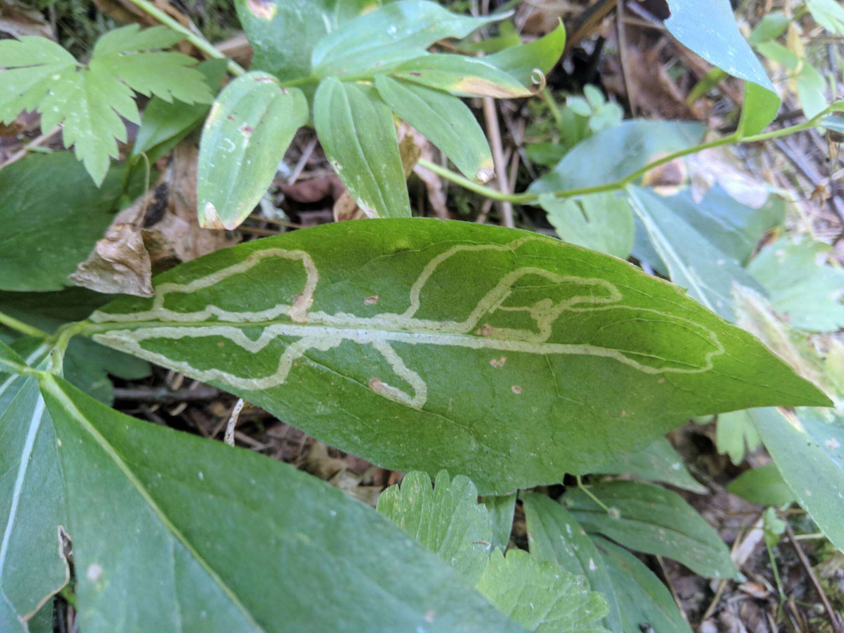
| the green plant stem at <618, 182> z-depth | 11.6cm |
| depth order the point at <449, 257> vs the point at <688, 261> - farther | the point at <688, 261> |
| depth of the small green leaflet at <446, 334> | 8.8cm |
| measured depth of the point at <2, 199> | 9.6cm |
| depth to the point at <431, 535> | 8.5cm |
